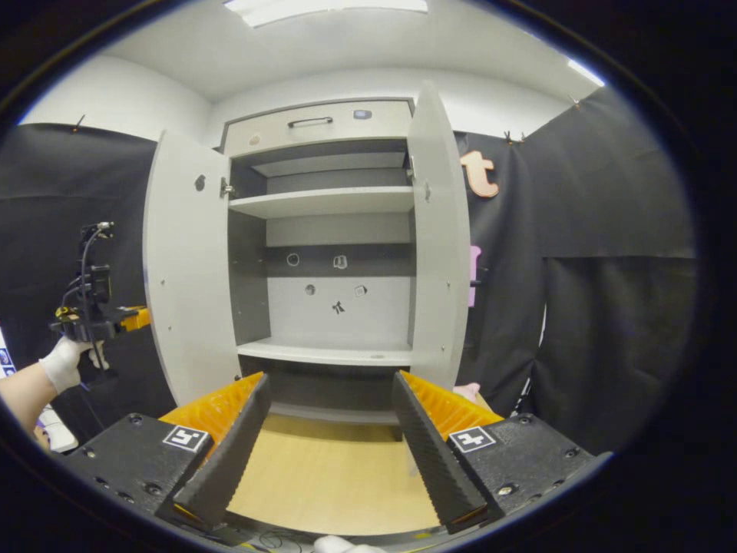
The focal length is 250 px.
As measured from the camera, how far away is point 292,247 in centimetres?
88.9

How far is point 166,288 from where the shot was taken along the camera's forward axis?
346 millimetres

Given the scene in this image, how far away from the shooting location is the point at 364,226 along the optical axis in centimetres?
87.3

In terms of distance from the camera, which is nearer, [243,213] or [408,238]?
[243,213]

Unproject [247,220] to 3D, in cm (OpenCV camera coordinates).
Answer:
(-38.3, -21.2, 70.5)

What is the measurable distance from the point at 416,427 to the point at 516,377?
1.431 m

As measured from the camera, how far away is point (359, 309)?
90.9 centimetres

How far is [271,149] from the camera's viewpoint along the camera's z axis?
1.743 feet

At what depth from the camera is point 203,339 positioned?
0.456 m

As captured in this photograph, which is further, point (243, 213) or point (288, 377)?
point (288, 377)

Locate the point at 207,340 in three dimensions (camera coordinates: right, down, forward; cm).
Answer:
(-37.4, 17.3, 47.1)

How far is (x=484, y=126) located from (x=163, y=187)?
1547 millimetres

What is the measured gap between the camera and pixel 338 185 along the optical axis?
2.740 feet

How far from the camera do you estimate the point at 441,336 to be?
35.6 cm

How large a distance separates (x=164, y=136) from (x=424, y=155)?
50.3 centimetres

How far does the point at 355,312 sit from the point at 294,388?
15.82 inches

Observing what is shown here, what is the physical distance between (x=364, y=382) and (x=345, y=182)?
852 mm

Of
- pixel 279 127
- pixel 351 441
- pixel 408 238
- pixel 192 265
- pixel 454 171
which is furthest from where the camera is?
pixel 408 238

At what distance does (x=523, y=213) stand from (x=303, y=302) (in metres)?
1.174

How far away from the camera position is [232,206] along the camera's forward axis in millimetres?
572

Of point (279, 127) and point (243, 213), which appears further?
point (243, 213)

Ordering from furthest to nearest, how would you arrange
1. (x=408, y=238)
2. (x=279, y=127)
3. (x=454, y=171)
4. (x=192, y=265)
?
(x=408, y=238), (x=279, y=127), (x=192, y=265), (x=454, y=171)

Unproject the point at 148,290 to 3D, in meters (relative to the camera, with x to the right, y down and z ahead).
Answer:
(-0.377, 0.026, 0.299)
